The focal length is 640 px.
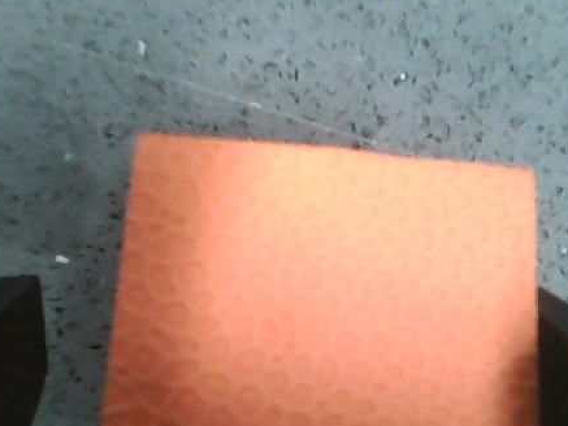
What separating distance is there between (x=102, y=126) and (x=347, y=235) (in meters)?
0.085

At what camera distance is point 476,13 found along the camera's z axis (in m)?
0.169

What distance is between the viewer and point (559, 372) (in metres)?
0.092

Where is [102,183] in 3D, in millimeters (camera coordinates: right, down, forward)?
(-44, -7, 152)

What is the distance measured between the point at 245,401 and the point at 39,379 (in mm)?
36

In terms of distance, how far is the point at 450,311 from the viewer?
0.303 ft

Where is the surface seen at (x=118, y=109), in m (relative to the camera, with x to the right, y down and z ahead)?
(-0.041, -0.026, 0.155)

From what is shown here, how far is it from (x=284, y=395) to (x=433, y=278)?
27 mm

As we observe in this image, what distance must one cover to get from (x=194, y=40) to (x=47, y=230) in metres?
0.059

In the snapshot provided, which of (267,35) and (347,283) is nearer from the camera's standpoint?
(347,283)

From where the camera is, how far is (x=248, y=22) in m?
0.162

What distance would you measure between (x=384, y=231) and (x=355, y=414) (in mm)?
25

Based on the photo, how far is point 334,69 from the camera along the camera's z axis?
16.2cm

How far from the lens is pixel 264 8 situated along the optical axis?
163mm

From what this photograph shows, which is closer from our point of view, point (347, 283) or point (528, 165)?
point (347, 283)

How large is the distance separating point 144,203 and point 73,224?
2.66 inches

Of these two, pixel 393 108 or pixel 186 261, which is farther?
pixel 393 108

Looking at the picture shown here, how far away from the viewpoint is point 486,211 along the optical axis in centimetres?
9.6

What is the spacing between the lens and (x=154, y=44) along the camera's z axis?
158mm

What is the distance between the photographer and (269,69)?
0.160m

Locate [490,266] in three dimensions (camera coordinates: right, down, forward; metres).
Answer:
(0.030, 0.008, 0.094)
